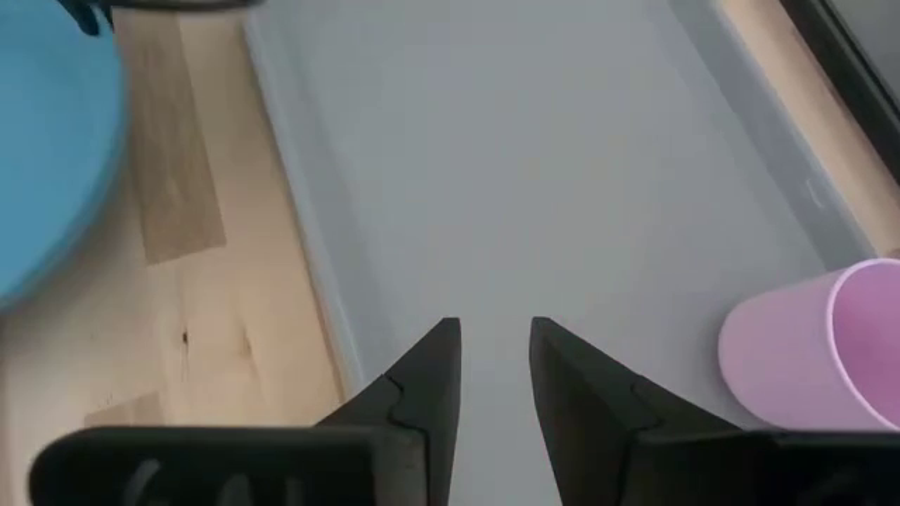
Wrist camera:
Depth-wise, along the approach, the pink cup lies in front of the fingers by 99 mm.
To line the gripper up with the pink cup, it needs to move 165 mm right.
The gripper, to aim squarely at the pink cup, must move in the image down.
